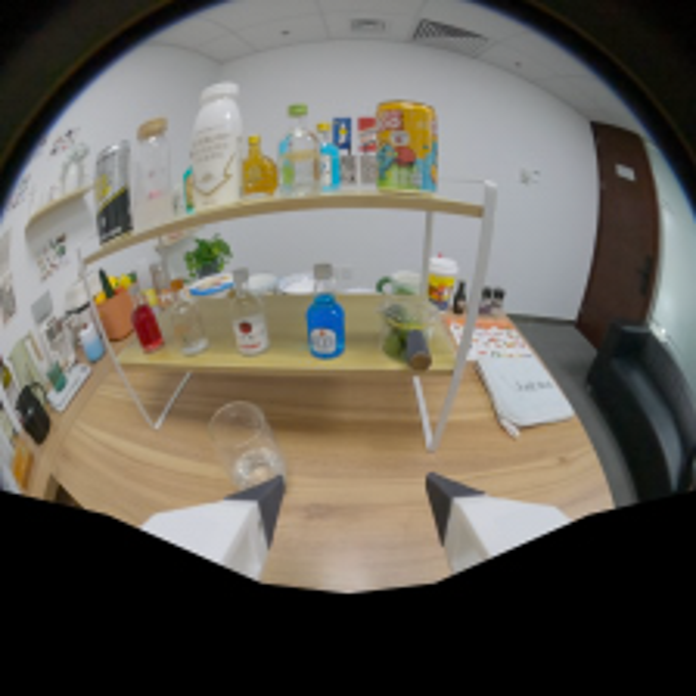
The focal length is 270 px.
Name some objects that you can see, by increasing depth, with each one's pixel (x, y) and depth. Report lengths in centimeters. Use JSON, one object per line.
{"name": "yellow beverage can", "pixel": [405, 132], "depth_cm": 16.0}
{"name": "clear glass bottle", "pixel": [299, 153], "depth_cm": 18.1}
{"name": "clear drinking glass", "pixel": [247, 448], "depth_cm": 23.2}
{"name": "clear glass bottle", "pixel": [330, 163], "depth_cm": 26.7}
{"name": "clear glass bottle", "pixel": [324, 318], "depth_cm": 26.9}
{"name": "clear glass bottle", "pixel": [259, 172], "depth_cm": 27.5}
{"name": "clear glass bottle", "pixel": [250, 324], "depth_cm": 27.8}
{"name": "clear glass bottle", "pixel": [187, 324], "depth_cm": 28.1}
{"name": "red liquid bottle", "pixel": [147, 330], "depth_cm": 29.6}
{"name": "two-tier wooden shelf", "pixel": [287, 352], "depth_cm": 30.8}
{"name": "clear glass bottle", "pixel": [160, 281], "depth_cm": 65.6}
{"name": "green potted plant", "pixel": [209, 256], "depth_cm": 130.9}

